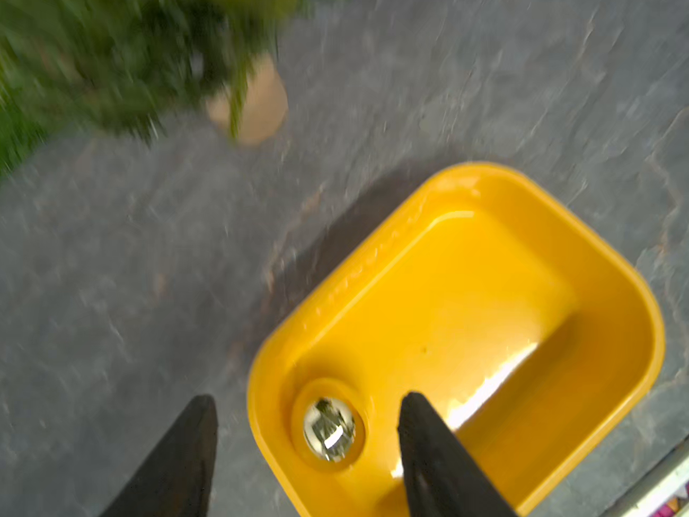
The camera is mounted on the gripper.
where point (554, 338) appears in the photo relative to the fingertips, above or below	Above.
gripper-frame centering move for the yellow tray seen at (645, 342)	Right by 202 millimeters, down by 68 millimeters.
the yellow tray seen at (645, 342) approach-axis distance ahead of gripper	91 millimeters.
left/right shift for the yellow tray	Right by 202 millimeters.
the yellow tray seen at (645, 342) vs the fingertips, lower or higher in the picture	Higher.
